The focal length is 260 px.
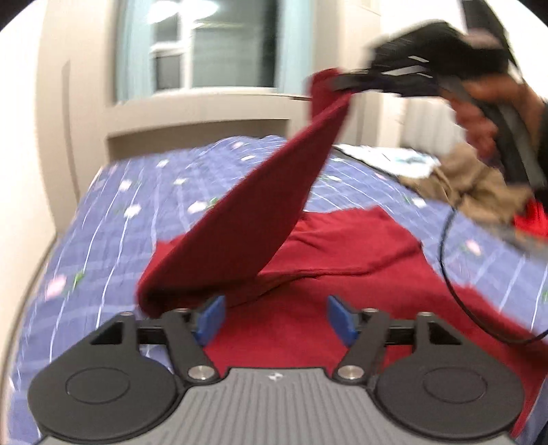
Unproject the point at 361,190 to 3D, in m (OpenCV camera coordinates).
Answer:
(0.233, -0.132, 0.668)

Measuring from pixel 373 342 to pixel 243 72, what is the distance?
2.71m

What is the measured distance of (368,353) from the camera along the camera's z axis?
6.8 cm

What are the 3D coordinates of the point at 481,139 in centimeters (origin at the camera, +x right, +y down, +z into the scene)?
(19.6, -9.5, 17.2)

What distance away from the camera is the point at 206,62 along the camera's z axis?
1928 mm

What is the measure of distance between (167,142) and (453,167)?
1768 mm

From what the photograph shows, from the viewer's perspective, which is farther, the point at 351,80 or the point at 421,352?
the point at 351,80

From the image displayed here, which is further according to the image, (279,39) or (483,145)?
(279,39)

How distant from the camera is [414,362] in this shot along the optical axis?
0.192ft

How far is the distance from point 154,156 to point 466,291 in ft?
4.03

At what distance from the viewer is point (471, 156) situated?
744 millimetres

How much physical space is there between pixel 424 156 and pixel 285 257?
4.372ft

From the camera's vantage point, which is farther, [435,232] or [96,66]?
[96,66]

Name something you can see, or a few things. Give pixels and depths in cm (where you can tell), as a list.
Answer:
- black cable (446,279)
- crumpled tan garment (473,185)
- dark red knit sweater (343,274): 33.2 cm

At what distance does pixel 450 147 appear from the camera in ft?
4.51

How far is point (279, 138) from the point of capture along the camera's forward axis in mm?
1319

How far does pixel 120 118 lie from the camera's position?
1296 millimetres

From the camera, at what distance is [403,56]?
17.4 centimetres
